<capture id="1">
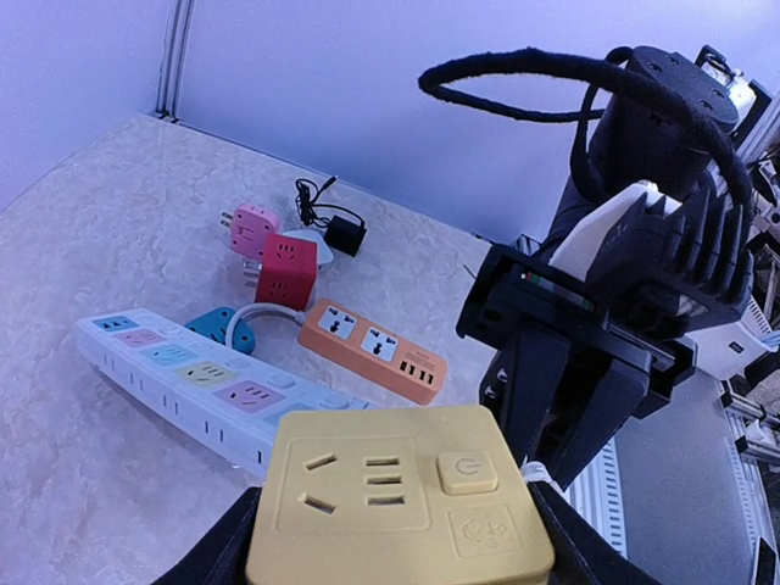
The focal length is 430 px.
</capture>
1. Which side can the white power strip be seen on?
Left
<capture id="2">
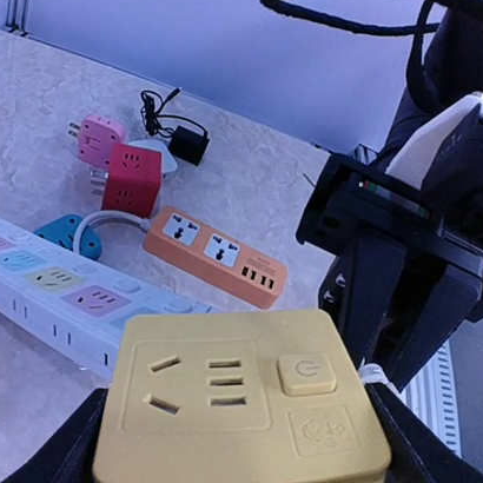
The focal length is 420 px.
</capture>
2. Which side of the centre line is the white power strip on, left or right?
Left
